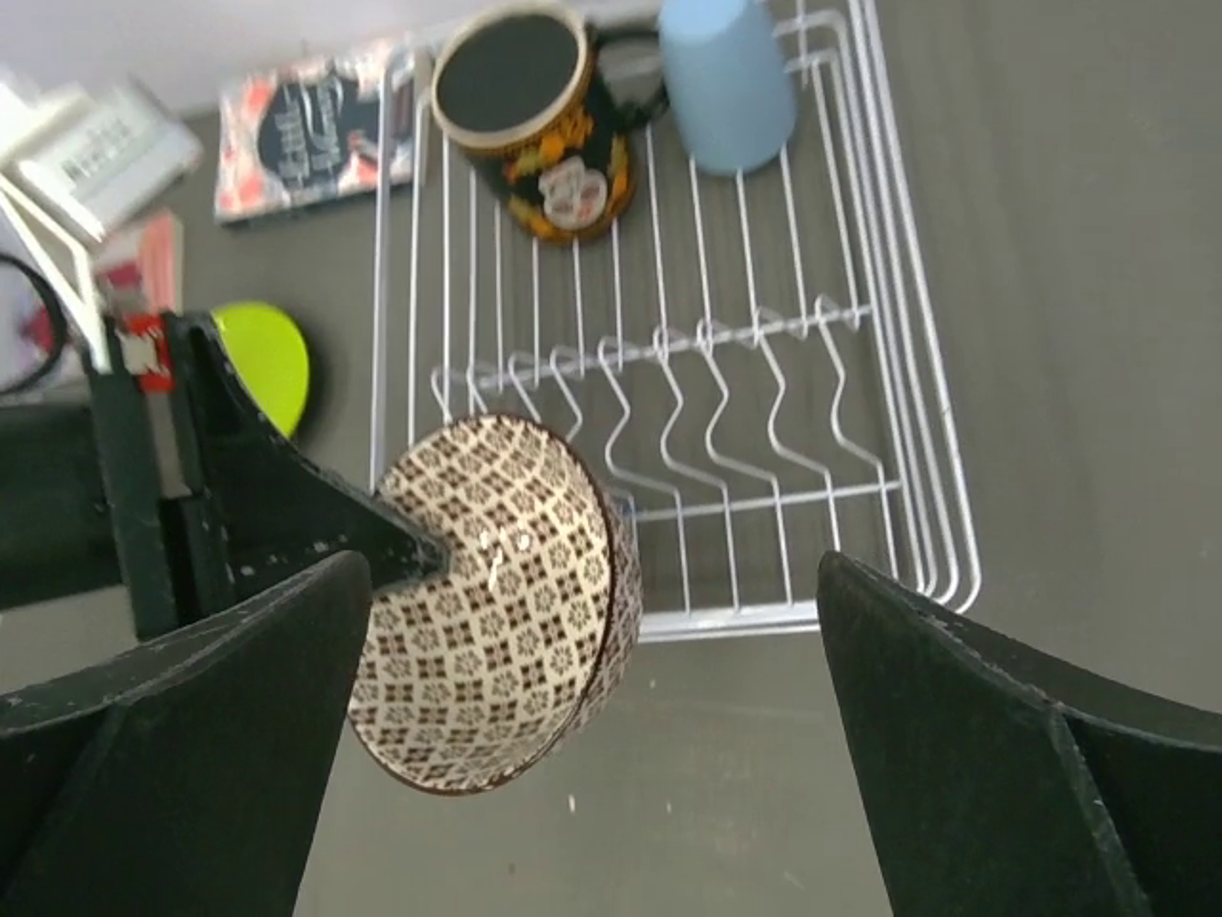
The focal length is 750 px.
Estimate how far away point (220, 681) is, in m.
0.090
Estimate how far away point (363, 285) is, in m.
0.605
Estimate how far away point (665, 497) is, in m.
0.485
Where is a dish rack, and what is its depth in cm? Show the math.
Location: (736, 352)
Endpoints: (374, 400), (929, 295)
Size in the image = sqrt((929 - 374)^2 + (400 - 295)^2) = 565 px
Real size: about 39.8 cm
Depth = focal length * real size / size in the image = 750 * 39.8 / 565 = 52.8 cm
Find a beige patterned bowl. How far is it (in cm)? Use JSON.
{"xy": [489, 660], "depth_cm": 27.3}
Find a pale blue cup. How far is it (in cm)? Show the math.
Location: (722, 62)
Endpoints: (670, 93), (783, 69)
Size in the image = sqrt((783 - 670)^2 + (93 - 69)^2) = 116 px
Real size: about 6.9 cm
Depth = focal length * real size / size in the image = 750 * 6.9 / 116 = 44.6 cm
